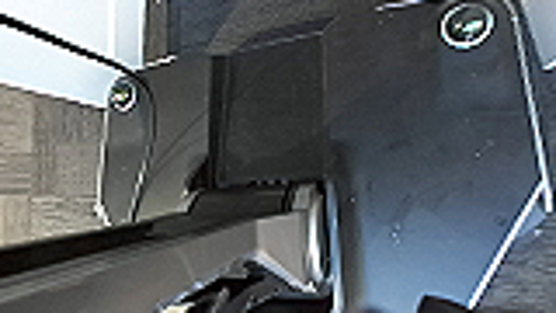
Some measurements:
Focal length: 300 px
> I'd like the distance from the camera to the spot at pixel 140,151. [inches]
About 20.8 in from the camera.
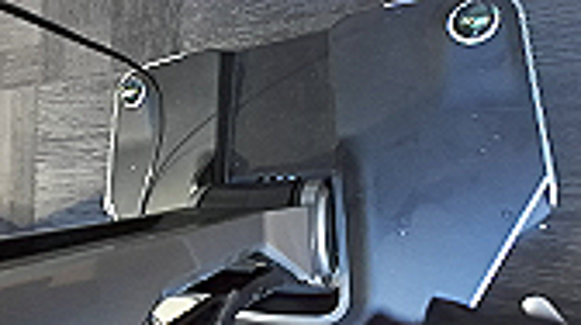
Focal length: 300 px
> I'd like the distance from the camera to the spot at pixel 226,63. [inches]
About 20.6 in from the camera.
